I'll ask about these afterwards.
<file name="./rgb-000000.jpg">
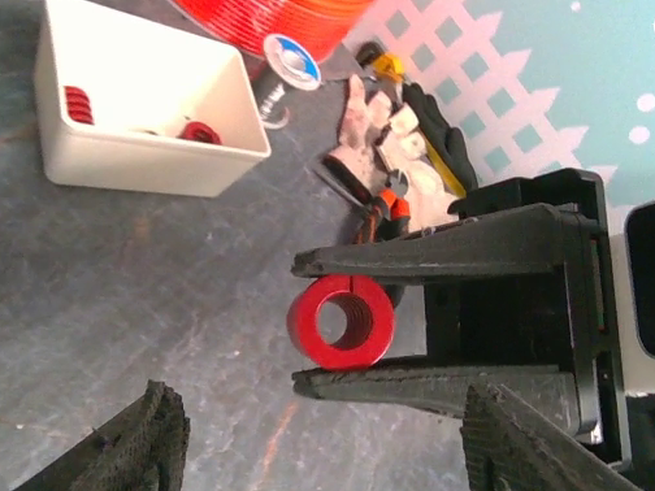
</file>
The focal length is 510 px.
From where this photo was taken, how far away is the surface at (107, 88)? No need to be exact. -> About 16 inches
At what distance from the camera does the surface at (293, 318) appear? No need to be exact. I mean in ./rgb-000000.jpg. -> About 6 inches
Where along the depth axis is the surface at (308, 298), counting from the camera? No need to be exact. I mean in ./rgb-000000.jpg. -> About 6 inches
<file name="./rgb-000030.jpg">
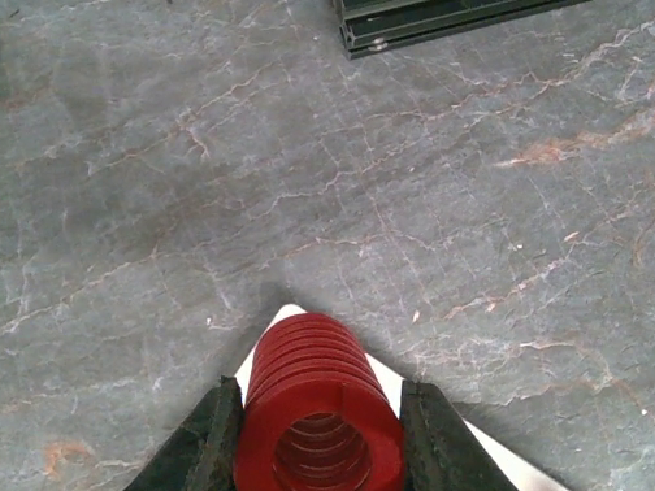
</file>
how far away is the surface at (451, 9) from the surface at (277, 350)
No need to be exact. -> About 7 inches
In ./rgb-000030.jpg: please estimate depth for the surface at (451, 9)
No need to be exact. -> About 9 inches
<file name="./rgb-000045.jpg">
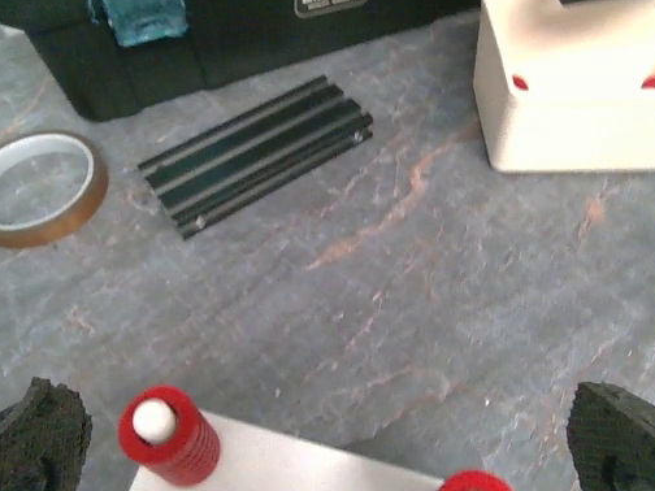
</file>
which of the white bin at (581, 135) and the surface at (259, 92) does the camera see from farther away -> The surface at (259, 92)
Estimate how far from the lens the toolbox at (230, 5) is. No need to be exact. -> About 14 inches
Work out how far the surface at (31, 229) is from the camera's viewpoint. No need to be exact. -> About 12 inches
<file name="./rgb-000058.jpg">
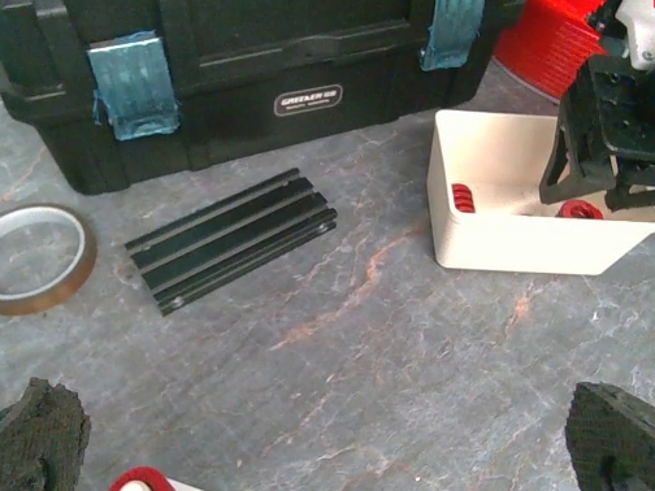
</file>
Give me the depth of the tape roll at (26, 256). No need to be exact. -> About 15 inches
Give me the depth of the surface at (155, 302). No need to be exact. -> About 14 inches
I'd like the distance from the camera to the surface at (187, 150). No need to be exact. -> About 17 inches
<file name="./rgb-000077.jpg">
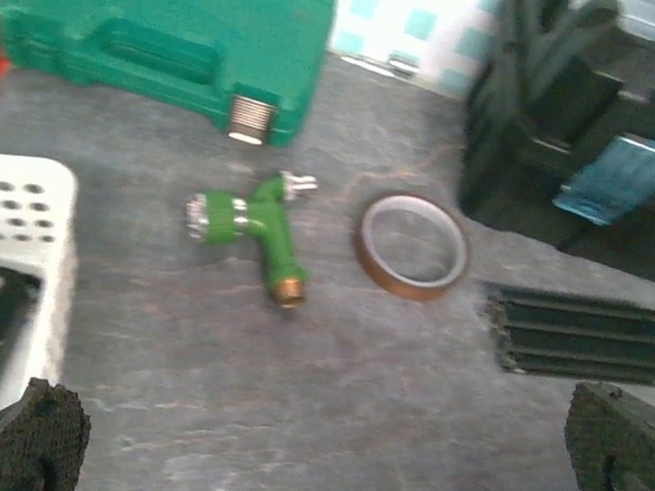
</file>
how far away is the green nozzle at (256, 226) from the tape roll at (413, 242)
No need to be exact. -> About 5 inches
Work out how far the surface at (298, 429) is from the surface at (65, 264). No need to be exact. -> About 7 inches
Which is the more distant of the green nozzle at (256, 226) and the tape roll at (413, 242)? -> The tape roll
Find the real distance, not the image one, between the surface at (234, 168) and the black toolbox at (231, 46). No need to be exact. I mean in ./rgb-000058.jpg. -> About 5 inches
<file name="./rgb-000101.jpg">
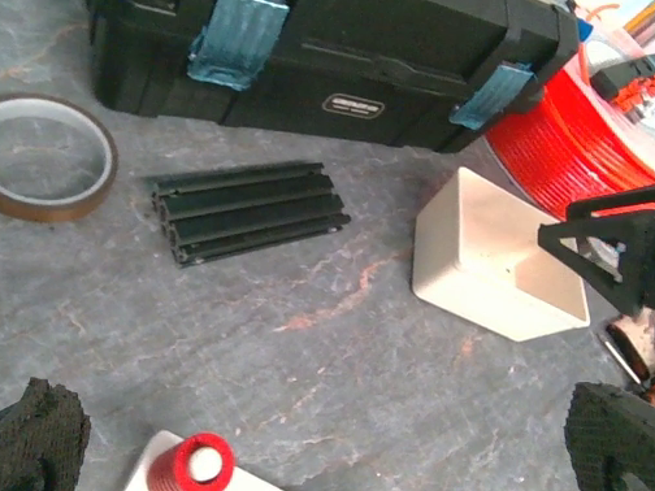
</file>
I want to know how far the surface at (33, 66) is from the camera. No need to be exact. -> About 15 inches
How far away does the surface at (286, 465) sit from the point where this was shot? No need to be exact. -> About 13 inches
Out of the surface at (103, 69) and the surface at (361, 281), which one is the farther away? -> The surface at (361, 281)
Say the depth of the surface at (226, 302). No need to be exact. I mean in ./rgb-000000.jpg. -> About 15 inches
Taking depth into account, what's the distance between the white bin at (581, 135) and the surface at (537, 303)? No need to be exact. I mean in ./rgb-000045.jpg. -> About 4 inches
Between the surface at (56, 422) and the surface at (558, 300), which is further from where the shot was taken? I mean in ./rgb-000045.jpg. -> The surface at (558, 300)
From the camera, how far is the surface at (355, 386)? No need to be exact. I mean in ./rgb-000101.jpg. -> About 15 inches
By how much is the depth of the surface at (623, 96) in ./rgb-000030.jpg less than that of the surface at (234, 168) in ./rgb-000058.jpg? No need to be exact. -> 9 inches
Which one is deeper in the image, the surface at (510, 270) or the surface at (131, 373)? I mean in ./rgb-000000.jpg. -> The surface at (131, 373)
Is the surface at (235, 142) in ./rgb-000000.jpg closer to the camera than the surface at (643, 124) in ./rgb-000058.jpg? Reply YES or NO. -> NO
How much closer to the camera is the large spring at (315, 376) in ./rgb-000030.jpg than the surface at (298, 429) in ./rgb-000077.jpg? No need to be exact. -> 9 inches
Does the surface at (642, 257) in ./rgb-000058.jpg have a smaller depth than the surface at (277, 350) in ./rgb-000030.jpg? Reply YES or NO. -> NO
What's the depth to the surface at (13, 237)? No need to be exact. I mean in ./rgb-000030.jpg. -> About 8 inches
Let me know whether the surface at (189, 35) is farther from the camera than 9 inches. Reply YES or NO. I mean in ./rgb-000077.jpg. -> YES
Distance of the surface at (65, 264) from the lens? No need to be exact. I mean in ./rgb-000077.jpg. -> About 11 inches
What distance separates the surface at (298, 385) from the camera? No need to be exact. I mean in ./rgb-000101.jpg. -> About 14 inches
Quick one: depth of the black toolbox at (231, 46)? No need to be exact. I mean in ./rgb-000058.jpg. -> About 14 inches
